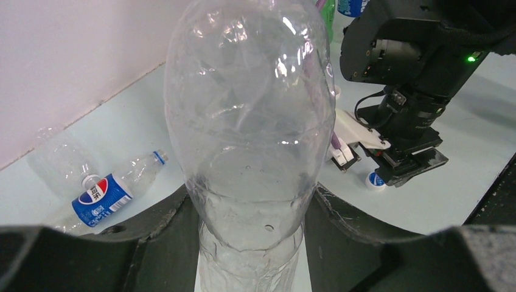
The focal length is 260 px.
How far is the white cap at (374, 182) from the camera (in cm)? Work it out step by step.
True size ≈ 3.1 cm
Edges: (367, 175), (381, 190)
Apparent size = √((381 − 367)² + (190 − 175)²) = 21 px
Depth = focal length × true size ÷ apparent size = 260 × 3.1 ÷ 21 = 38.4 cm
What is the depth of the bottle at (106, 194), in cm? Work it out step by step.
True size ≈ 5.8 cm
Edges: (98, 181), (117, 209)
Apparent size = √((117 − 98)² + (209 − 181)²) = 34 px
Depth = focal length × true size ÷ apparent size = 260 × 5.8 ÷ 34 = 44.4 cm
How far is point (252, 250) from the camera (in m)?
0.103
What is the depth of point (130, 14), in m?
0.588
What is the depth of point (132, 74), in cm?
67.0
